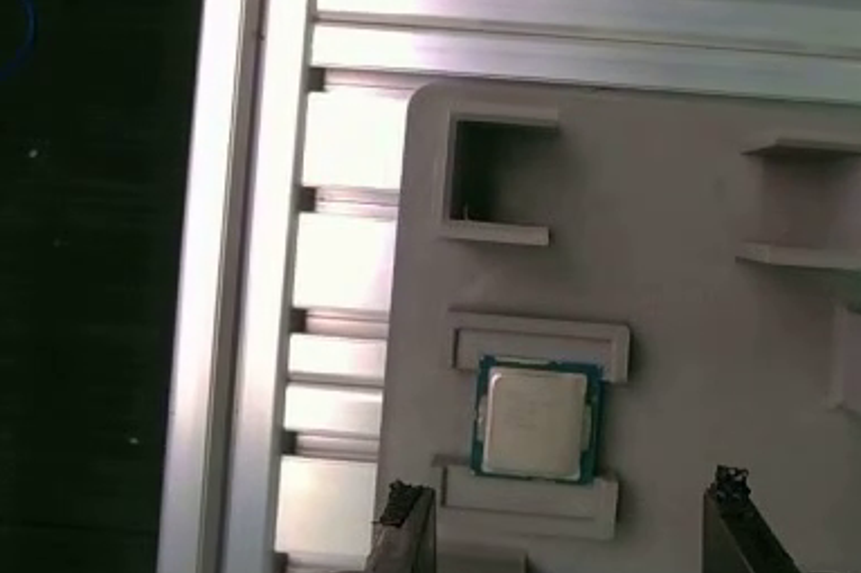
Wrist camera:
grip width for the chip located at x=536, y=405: 0.037 m
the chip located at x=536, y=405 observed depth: 0.269 m
